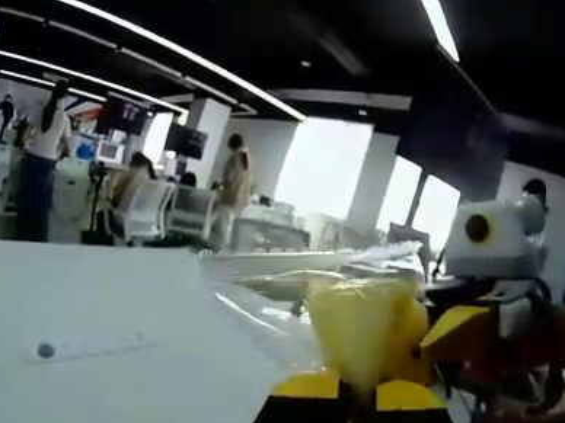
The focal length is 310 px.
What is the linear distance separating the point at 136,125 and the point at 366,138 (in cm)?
332.4

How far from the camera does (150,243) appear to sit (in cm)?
260.9

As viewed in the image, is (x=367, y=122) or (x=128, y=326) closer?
(x=128, y=326)

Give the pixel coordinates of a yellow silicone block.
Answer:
(366,335)

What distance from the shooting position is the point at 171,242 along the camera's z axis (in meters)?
2.849

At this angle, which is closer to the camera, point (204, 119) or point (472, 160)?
point (472, 160)

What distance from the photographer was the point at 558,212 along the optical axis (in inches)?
98.54

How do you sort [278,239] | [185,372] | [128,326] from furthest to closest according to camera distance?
[278,239] → [128,326] → [185,372]

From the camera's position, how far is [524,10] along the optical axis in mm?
1281

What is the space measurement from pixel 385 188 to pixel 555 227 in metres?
2.451

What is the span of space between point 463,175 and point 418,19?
6.804 ft

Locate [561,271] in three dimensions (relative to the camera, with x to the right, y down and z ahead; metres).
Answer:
(3.079, 0.671, 2.359)

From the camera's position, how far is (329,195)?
478.7 cm

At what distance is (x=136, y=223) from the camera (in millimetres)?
2407

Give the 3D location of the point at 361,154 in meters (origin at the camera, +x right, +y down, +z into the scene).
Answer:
(1.202, -0.884, 4.593)

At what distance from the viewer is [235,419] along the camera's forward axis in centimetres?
38.4

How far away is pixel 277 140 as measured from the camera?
5521 mm

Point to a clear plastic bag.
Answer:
[271,300]

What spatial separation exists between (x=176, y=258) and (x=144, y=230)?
5.579 feet
